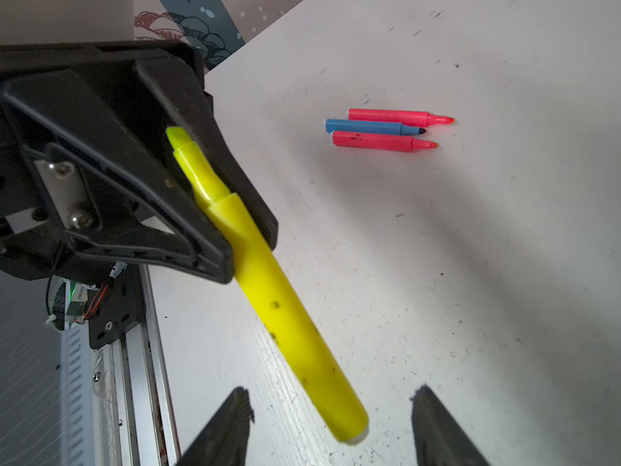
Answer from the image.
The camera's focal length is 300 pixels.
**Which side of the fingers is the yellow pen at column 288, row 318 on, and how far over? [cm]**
1.3 cm left

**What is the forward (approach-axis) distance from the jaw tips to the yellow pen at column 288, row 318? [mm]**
Roughly 12 mm

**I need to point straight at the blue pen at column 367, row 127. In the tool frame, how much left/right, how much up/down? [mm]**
45 mm right / 31 mm up

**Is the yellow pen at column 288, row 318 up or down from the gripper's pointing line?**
Up

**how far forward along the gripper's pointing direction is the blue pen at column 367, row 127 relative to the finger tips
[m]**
Roughly 0.290 m

